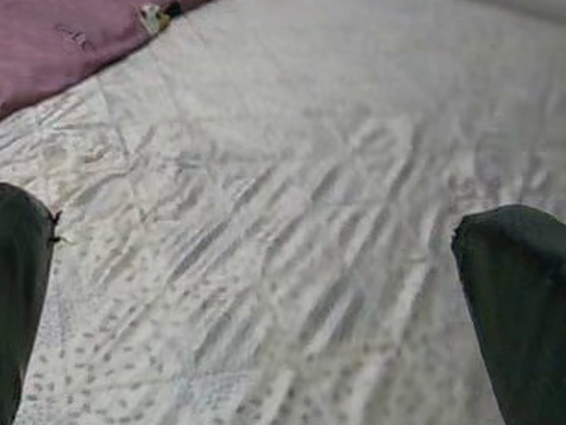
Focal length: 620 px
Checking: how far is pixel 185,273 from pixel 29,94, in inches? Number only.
14.1
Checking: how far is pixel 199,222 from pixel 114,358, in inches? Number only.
7.6
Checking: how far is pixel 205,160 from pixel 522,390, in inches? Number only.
26.5
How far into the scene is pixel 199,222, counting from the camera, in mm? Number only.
657
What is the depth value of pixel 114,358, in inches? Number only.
20.1
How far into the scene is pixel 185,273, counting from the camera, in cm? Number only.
59.8
